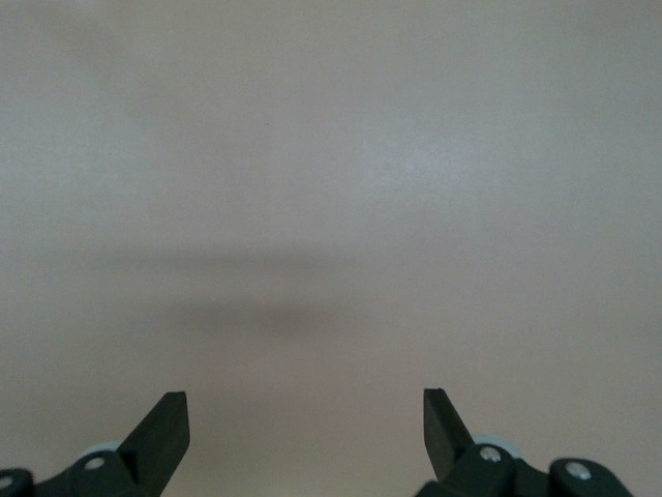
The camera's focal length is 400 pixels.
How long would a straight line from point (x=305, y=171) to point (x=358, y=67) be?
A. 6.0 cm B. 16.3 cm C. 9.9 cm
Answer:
B. 16.3 cm
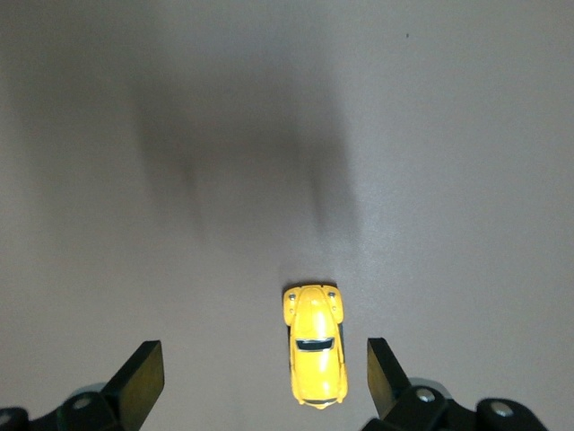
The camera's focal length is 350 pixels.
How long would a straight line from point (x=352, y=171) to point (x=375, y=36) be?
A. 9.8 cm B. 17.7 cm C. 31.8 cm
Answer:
A. 9.8 cm
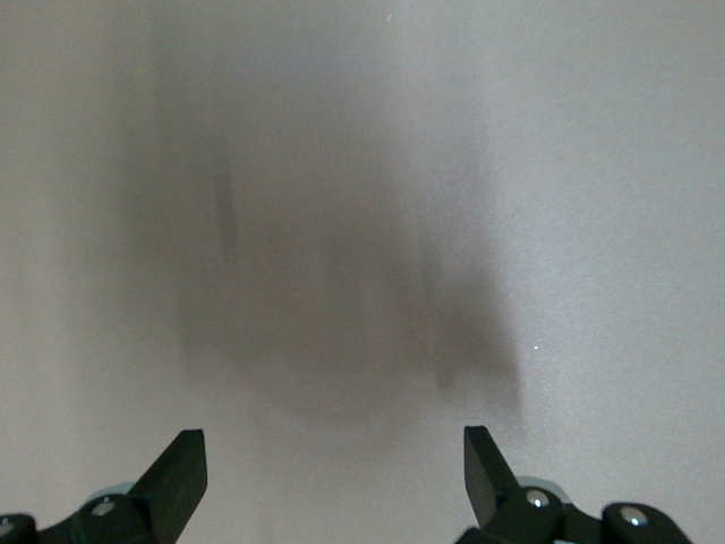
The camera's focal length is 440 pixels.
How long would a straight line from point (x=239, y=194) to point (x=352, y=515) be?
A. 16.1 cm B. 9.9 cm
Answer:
A. 16.1 cm
